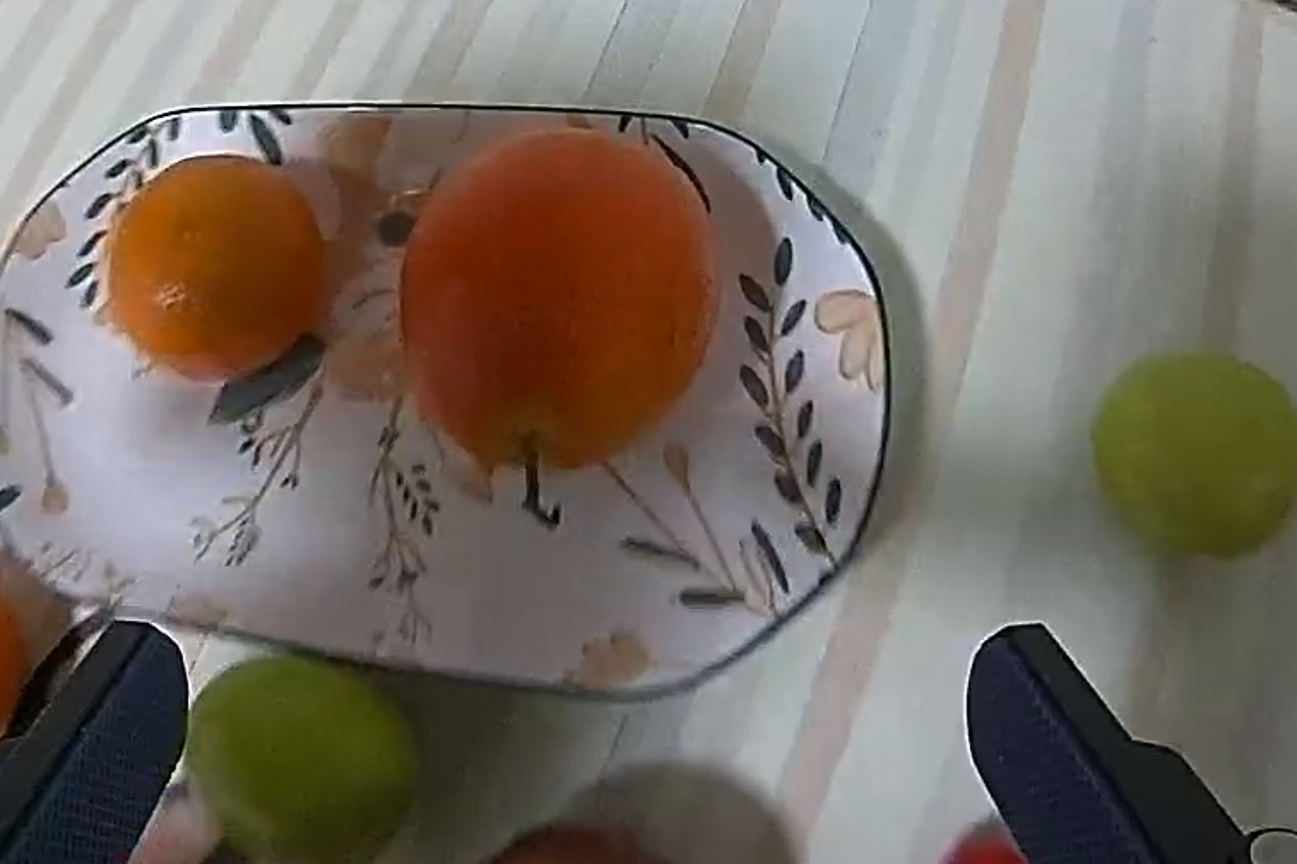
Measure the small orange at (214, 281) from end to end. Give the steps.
Physical size ≈ 6.1 cm
Endpoints: (214, 156), (214, 378)
Apparent size = 378 - 156 = 222 px
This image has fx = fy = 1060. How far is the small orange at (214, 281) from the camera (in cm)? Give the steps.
Depth = focal length * physical size / apparent size = 1060 * 6.1 / 222 = 29.1 cm
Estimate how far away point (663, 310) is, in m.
0.231
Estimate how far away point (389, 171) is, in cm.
31.0
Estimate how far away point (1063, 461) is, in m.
0.268
